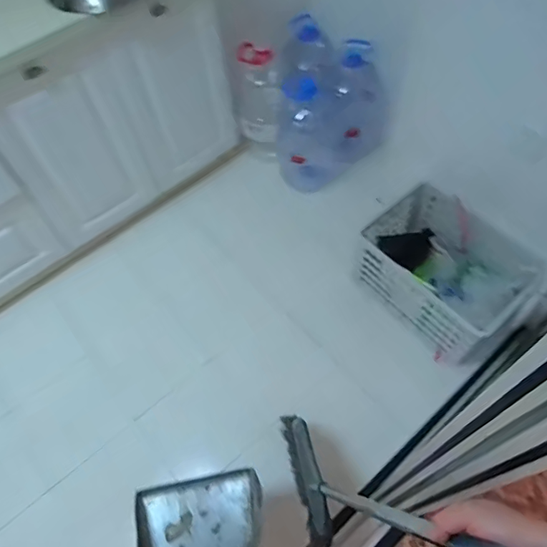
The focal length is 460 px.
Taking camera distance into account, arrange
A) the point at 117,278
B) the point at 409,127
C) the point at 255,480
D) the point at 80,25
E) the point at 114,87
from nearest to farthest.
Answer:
1. the point at 255,480
2. the point at 80,25
3. the point at 114,87
4. the point at 409,127
5. the point at 117,278

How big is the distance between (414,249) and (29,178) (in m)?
1.206

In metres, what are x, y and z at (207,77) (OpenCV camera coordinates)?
(-0.231, -0.684, 1.584)

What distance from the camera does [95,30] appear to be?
1242 millimetres

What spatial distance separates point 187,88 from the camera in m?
1.557

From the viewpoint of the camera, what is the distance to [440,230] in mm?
1541

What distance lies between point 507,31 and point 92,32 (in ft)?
3.744

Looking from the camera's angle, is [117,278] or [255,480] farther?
[117,278]

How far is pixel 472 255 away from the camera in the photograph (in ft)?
4.923

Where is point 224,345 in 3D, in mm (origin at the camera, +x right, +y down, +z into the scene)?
(-180, 263, 1684)

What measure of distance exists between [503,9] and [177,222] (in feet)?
4.579

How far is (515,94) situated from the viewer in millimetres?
1311

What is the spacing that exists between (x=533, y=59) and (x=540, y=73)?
0.138 feet

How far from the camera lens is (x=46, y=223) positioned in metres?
1.506

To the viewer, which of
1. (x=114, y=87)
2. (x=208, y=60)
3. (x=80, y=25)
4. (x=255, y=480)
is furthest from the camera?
(x=208, y=60)

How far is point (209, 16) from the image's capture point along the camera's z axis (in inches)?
58.08

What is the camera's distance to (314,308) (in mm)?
1705

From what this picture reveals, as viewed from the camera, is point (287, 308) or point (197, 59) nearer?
point (197, 59)

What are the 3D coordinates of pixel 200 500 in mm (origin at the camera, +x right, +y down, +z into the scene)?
(-165, 515, 1052)

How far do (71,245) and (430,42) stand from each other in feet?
4.616

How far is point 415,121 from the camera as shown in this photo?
65.67 inches

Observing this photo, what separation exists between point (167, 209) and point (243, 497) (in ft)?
4.351

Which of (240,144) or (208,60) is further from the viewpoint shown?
(240,144)
